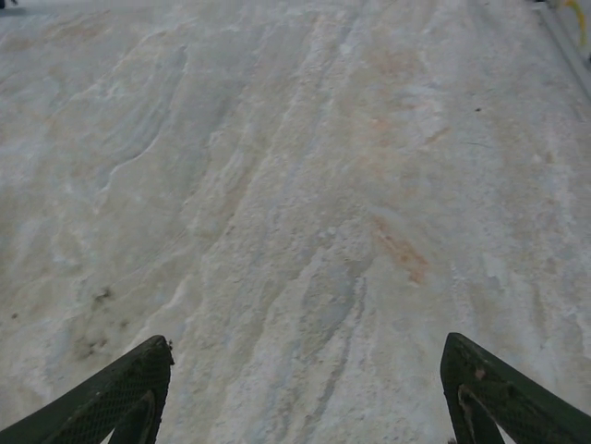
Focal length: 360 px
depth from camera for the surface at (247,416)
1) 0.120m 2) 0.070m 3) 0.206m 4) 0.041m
3)
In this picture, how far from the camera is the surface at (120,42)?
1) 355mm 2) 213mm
1)
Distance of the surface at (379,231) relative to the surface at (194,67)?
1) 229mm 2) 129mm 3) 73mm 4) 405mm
1)
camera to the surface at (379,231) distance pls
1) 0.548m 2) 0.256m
2)
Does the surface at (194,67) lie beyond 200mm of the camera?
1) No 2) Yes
2)
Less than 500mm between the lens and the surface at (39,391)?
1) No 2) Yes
2)
